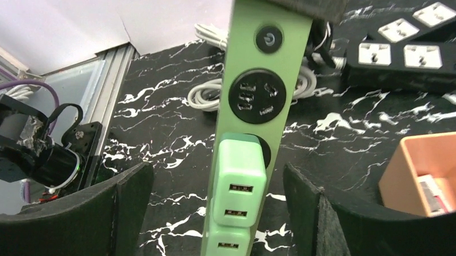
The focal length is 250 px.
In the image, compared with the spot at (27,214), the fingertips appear higher.
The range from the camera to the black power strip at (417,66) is 27.4 cm.
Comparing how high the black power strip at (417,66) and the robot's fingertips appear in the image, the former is higher.
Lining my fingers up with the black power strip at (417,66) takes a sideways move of 22.2 cm right.
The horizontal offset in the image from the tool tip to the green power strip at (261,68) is 2.7 cm right.
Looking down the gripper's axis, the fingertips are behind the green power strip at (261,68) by 4.2 cm.
